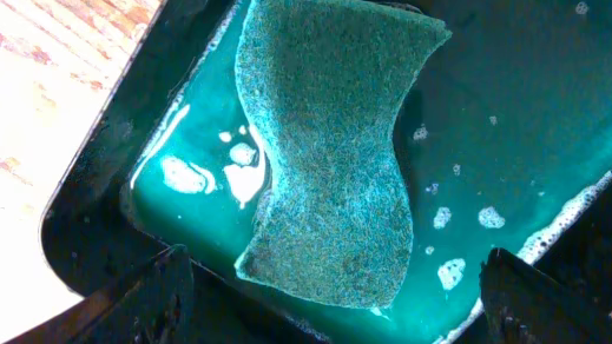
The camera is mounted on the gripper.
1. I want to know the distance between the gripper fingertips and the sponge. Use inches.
about 2.9 inches
